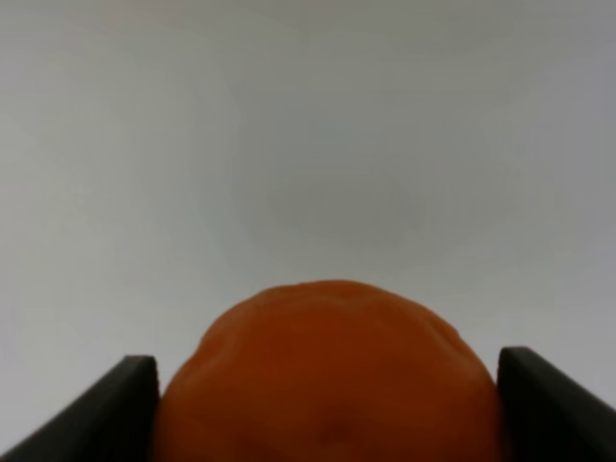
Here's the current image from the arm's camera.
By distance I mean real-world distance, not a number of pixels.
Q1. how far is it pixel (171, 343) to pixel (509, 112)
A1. approx 16.3 cm

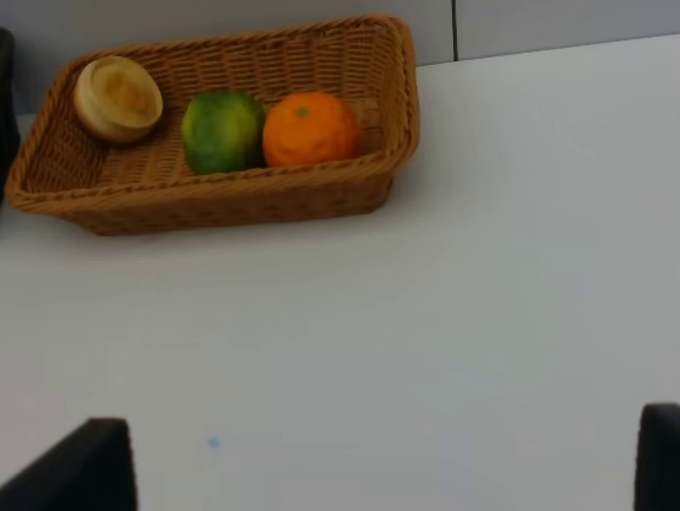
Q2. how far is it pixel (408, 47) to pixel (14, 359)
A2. approx 36.9 cm

